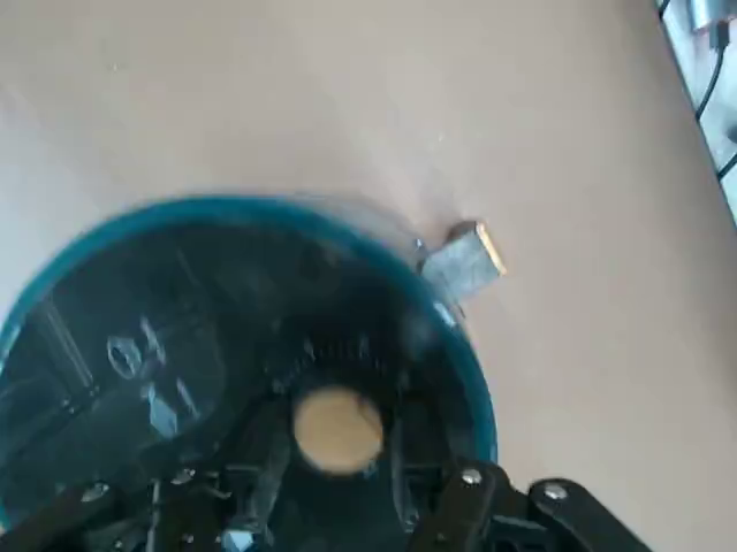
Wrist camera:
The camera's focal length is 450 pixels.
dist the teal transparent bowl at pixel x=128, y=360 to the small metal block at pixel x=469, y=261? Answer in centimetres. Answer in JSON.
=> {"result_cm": 19.8}
